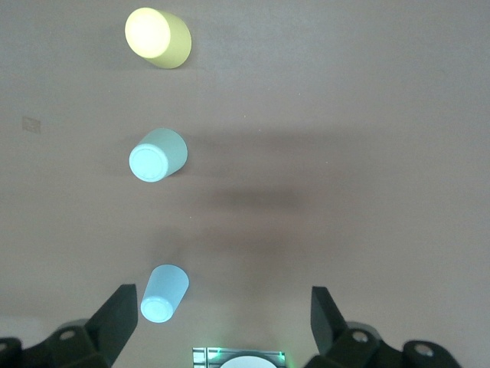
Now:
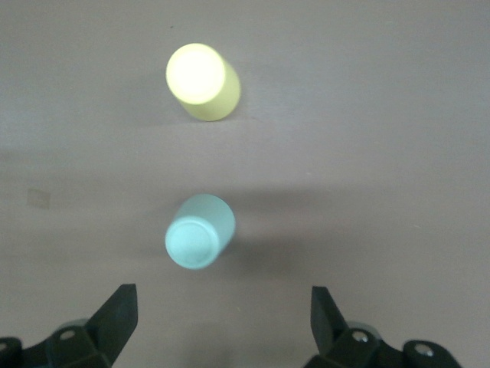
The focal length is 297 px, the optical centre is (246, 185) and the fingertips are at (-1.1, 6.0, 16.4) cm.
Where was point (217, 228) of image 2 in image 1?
[167, 154]
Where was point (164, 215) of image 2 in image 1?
[132, 143]
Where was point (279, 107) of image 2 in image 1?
[223, 60]
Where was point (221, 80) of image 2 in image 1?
[167, 39]
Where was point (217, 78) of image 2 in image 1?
[164, 38]
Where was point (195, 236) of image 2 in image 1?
[151, 159]
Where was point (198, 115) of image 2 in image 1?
[156, 64]
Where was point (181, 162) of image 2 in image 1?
[144, 102]
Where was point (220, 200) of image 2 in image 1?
[175, 133]
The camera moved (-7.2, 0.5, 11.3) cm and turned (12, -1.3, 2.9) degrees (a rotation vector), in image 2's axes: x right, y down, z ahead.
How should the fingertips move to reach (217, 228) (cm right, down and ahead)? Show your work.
In image 1: (167, 154)
Lens distortion: small
Without the rotation = (167, 154) rotated by (-12, 1.3, -2.9) degrees = (174, 220)
Disparity in x = 174 - 217 = -43 px
Pixels from centre = 174 - 246 = -72 px
Depth = (focal length × move right - pixels from centre × move ahead) / disparity = (297 × (-7.2) - (-72) × 11.3) / (-43) = (-2138.4 - (-813.6)) / (-43) = -1324.8 / (-43) = 30.8 cm
Right of the camera = (x - centre x) × depth / focal length = (217 - 246) × 30.8 / 297 = -3.0 cm
Down from the camera = (y - centre y) × depth / focal length = (228 - 185) × 30.8 / 297 = 4.5 cm
From the fingertips = (right, down, depth) - fingertips = (-3.0, 4.5, 30.8) - (-1.1, 6.0, 16.4) = (-1.9, -1.5, 14.4) cm
Between the fingers? no
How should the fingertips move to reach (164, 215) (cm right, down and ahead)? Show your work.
In image 1: (132, 143)
Lens distortion: small
Without the rotation = (132, 143) rotated by (-12, 1.3, -2.9) degrees = (140, 211)
Disparity in x = 140 - 164 = -24 px
Pixels from centre = 140 - 246 = -106 px
Depth = (focal length × move right - pixels from centre × move ahead) / disparity = (297 × (-7.2) - (-106) × 11.3) / (-24) = (-2138.4 - (-1197.8)) / (-24) = -940.6 / (-24) = 39.2 cm
Right of the camera = (x - centre x) × depth / focal length = (164 - 246) × 39.2 / 297 = -10.8 cm
Down from the camera = (y - centre y) × depth / focal length = (215 - 185) × 39.2 / 297 = 4.0 cm
From the fingertips = (right, down, depth) - fingertips = (-10.8, 4.0, 39.2) - (-1.1, 6.0, 16.4) = (-9.7, -2.0, 22.8) cm
Between the fingers? no
